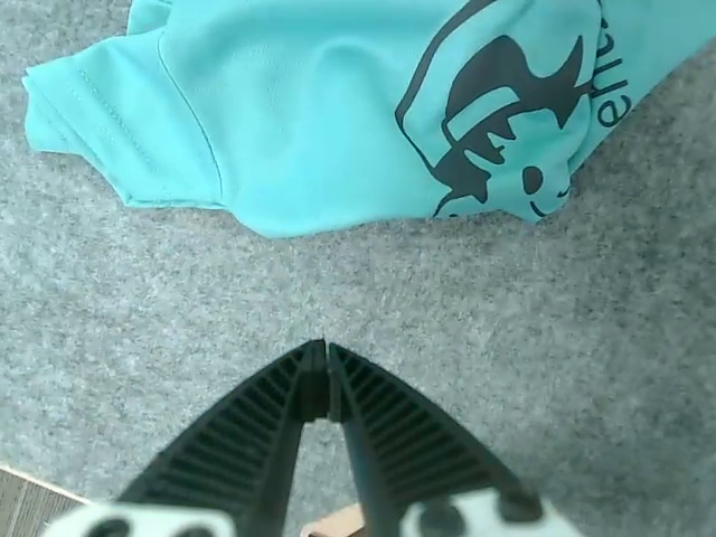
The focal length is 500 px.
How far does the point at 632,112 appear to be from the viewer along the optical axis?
8.38 inches

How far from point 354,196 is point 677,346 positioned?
168 mm

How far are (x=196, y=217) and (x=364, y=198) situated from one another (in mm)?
86

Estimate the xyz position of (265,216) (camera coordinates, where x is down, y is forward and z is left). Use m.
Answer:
(-0.022, 0.212, 0.038)

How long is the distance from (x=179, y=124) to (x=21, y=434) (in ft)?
0.596

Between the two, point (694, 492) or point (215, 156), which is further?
point (694, 492)

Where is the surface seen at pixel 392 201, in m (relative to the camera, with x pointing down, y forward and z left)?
(-0.024, 0.182, -0.013)

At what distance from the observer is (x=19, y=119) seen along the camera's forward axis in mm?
226

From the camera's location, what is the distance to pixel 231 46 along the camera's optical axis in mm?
181

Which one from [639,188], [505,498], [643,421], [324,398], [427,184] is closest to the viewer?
[505,498]

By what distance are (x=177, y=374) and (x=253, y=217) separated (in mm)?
92

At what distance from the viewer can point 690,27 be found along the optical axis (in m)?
0.187

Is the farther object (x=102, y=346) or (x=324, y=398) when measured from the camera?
(x=102, y=346)

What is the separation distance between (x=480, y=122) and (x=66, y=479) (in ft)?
0.874

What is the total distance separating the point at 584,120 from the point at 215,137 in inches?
5.76

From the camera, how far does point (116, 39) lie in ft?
0.667

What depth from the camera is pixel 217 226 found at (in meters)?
0.232

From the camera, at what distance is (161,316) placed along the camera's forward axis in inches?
9.55

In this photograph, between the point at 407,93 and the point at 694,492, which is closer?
the point at 407,93

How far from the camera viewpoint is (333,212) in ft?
0.631

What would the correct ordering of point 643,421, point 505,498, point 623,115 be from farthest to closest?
point 643,421
point 623,115
point 505,498

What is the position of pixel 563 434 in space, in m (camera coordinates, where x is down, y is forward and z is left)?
(0.080, 0.246, -0.101)

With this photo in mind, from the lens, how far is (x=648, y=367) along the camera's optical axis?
9.32 inches
